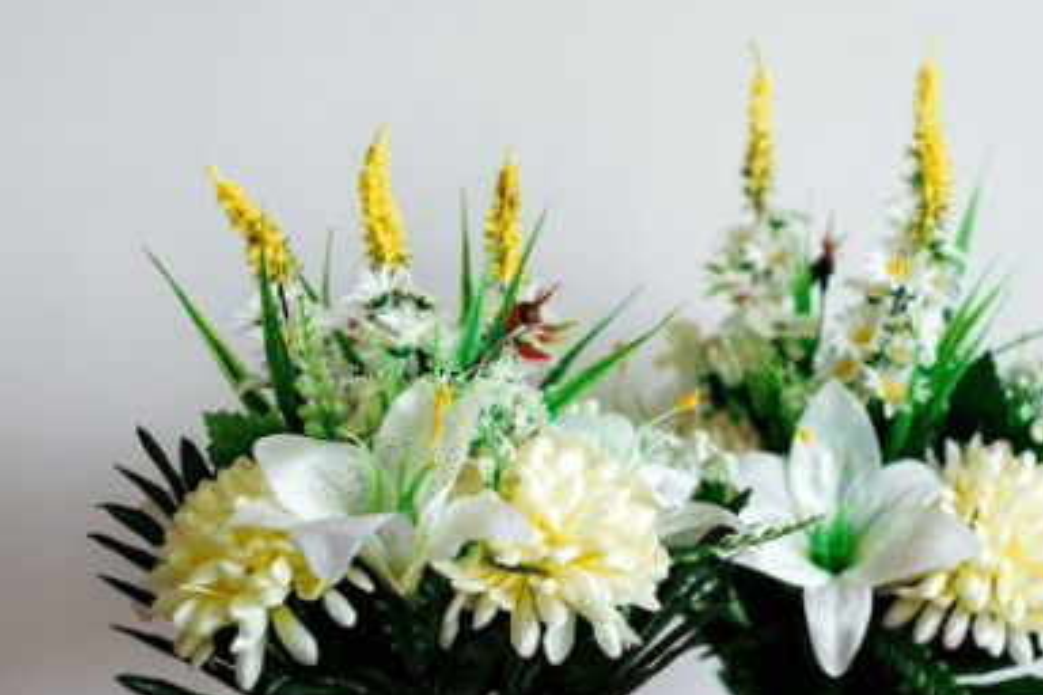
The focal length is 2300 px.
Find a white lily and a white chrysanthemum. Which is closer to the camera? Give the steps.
White lily: at (846, 522), depth ≈ 104.6 cm
White chrysanthemum: at (563, 552), depth ≈ 89.3 cm
Depths: 89.3 < 104.6
Closer: white chrysanthemum
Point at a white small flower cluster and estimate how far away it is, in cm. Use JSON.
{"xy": [894, 313], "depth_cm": 105.6}
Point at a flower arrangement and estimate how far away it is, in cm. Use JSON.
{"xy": [894, 473], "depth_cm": 104.8}
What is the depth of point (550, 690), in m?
0.964
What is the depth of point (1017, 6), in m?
1.229
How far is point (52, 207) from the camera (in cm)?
123.0
